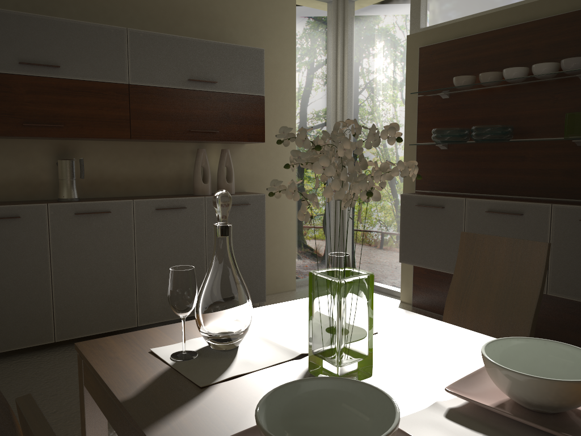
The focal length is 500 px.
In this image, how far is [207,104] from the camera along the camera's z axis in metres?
3.99

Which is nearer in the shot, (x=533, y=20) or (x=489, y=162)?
(x=533, y=20)

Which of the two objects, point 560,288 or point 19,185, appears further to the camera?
point 19,185

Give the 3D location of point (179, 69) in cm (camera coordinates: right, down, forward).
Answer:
(-85, -113, 383)

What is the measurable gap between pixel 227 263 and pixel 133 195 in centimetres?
297

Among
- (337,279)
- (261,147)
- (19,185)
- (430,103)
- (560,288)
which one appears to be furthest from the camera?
(261,147)

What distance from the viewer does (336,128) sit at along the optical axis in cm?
118

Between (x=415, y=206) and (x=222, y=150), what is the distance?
1.66 meters

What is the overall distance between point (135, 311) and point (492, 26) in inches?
135

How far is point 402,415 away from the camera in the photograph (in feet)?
3.30

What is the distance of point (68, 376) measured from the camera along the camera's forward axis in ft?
10.0

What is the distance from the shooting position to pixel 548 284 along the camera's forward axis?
10.3ft

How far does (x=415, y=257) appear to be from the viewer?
400 centimetres

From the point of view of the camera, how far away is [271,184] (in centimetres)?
120

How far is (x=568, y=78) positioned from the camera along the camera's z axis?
10.8 ft

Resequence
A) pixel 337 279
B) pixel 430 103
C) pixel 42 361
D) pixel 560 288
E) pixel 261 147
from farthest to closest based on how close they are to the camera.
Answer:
pixel 261 147
pixel 430 103
pixel 42 361
pixel 560 288
pixel 337 279

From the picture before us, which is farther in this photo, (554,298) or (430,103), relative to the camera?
(430,103)

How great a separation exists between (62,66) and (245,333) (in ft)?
9.16

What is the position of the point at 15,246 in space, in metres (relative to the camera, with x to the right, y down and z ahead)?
(-1.81, 0.18, 3.30)

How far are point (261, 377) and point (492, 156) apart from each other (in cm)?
314

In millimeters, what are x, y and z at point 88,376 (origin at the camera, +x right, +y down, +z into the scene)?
(-533, 417, 1326)

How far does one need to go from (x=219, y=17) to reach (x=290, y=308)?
11.1 feet

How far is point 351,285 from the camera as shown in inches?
43.9
